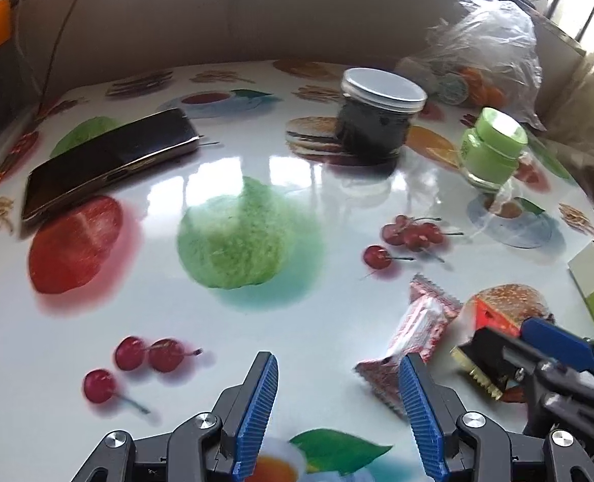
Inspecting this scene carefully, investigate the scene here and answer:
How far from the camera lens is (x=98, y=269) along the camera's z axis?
162 millimetres

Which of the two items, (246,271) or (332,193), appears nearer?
(246,271)

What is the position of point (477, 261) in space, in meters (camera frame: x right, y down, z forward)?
(0.127, 0.012, 0.193)

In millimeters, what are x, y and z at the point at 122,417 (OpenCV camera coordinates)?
(-86, 78, 114)

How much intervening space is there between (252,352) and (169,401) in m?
0.047

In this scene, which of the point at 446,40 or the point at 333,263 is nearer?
the point at 333,263

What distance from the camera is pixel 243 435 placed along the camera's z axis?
70mm

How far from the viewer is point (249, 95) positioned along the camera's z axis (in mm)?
310

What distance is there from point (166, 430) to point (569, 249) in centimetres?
35.4

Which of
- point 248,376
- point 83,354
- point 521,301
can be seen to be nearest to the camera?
point 248,376

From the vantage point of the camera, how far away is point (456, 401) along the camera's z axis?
76mm

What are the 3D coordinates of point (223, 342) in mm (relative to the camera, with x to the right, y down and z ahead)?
(-37, 48, 144)

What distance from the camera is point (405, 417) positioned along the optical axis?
0.125 m

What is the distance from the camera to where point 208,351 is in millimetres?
140

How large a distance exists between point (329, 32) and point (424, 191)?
0.328 metres

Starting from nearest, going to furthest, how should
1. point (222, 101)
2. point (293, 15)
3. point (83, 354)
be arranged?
point (83, 354), point (222, 101), point (293, 15)

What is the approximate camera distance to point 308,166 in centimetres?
23.5

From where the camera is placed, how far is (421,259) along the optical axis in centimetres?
18.8

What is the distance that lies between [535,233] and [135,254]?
12.46 inches

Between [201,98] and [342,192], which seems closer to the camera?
[342,192]

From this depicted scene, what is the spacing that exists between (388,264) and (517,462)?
14.0 centimetres

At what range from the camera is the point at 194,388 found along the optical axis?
12.8cm

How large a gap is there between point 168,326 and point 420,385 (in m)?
0.122
